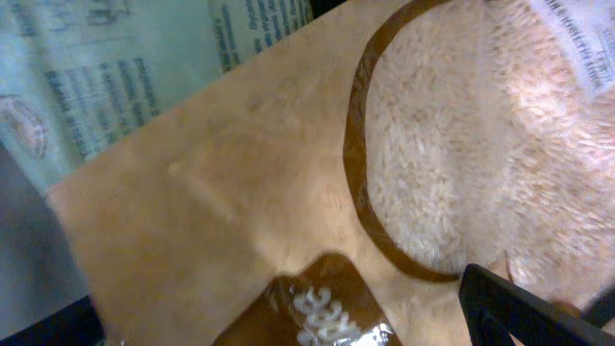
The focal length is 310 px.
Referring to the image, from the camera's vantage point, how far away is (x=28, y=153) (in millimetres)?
83

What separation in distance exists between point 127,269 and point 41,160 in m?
0.040

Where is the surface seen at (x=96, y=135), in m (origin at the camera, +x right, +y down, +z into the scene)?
(-0.058, -0.010, 0.085)

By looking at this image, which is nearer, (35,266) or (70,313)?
(70,313)

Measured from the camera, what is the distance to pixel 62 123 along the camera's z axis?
0.082 metres

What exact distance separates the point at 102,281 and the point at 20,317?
0.144ft

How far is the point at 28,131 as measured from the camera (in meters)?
0.081

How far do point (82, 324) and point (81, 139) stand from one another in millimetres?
47

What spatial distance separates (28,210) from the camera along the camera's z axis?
8.7 cm

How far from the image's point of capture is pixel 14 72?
0.253 feet

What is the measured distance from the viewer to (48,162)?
84 mm

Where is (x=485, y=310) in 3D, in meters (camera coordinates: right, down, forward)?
(0.047, 0.037, 0.083)

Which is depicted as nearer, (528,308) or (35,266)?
(528,308)

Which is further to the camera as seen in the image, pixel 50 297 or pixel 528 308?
pixel 50 297

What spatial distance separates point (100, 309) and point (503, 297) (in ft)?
0.316

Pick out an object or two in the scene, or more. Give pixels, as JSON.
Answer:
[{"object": "pale blue-green packet", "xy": [106, 66]}, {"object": "tan kraft-paper pouch", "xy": [221, 192]}]

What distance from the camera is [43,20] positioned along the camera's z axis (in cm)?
7.7

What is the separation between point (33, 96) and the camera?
7.9cm
